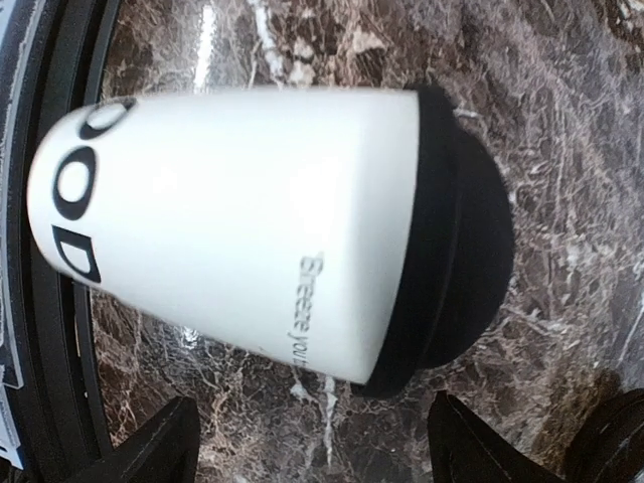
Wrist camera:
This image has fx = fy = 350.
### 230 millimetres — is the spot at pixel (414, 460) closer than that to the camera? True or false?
true

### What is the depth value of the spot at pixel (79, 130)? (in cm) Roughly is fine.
~8 centimetres

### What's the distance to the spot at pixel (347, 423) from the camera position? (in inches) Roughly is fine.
~6 inches

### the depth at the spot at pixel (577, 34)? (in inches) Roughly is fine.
~6 inches

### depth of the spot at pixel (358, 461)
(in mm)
~150 millimetres

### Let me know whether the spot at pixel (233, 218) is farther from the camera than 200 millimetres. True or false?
false

